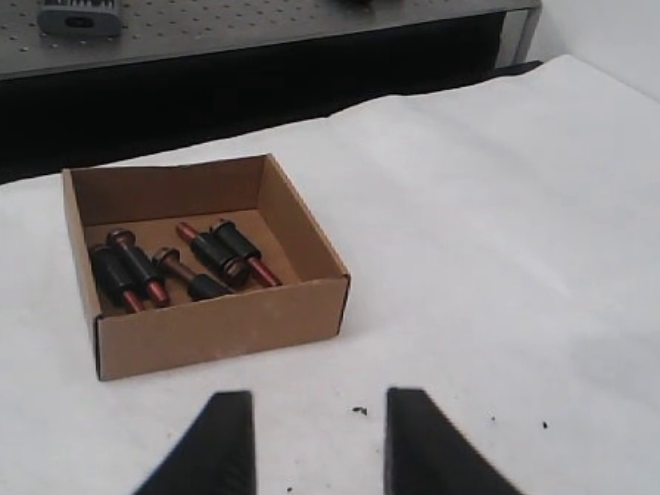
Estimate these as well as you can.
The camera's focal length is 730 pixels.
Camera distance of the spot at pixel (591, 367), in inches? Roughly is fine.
19 inches.
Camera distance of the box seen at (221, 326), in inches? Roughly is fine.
16 inches.
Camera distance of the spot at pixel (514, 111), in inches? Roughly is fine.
30 inches.
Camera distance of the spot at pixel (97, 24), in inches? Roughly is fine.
25 inches.
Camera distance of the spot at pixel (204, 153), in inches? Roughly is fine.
24 inches.
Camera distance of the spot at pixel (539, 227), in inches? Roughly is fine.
24 inches.
